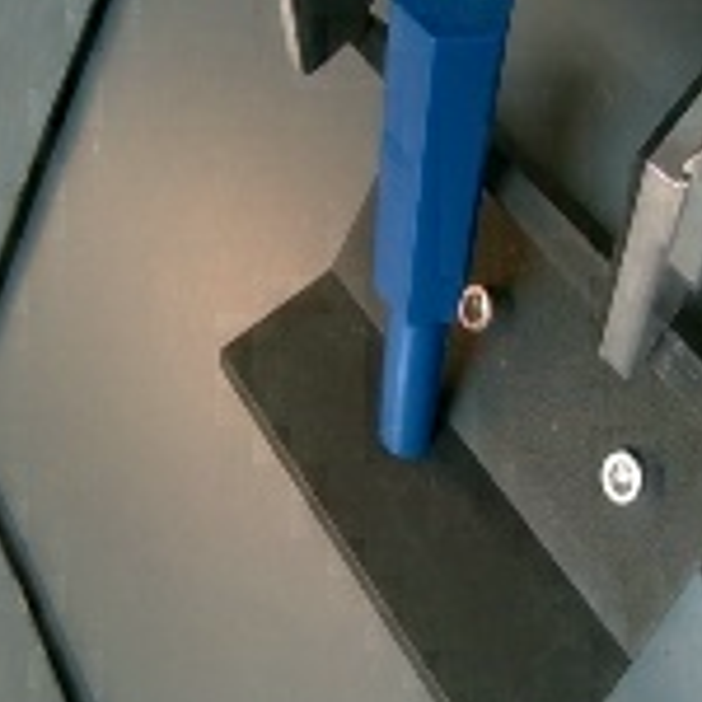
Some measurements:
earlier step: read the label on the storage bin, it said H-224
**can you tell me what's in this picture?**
a blue post with a wider upper part and a round lower end stands against a dark angled metal piece with two shiny screws, on a grey surface.

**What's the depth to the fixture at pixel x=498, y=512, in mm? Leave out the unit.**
192

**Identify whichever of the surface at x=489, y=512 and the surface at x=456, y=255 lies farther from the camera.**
surface at x=489, y=512

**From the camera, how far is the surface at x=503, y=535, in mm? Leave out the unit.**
188

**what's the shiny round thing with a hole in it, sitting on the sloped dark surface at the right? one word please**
screw

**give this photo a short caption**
blue post at a dark angled bracket

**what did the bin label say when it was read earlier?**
the bin label said H-224.

